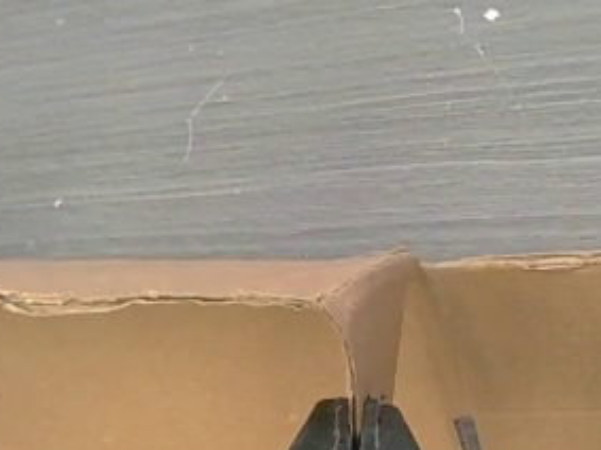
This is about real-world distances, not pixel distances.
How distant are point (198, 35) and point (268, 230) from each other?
154 mm

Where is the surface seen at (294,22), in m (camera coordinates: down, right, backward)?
(-0.115, -0.003, -0.497)

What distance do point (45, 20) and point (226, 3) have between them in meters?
0.133

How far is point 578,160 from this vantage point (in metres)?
0.387

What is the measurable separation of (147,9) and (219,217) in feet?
0.577

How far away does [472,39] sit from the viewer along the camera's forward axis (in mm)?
446

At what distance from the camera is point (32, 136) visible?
1.715 ft

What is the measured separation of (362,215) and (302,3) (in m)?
0.156

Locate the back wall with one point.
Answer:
[58, 391]

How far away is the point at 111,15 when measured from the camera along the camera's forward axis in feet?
1.825

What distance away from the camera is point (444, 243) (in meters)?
0.388

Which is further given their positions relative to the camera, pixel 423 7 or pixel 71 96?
pixel 71 96

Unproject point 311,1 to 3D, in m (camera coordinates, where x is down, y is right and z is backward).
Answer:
(-0.129, 0.007, -0.502)

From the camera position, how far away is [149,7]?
0.548 m

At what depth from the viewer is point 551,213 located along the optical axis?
37.8 cm

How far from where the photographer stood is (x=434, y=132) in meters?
0.424
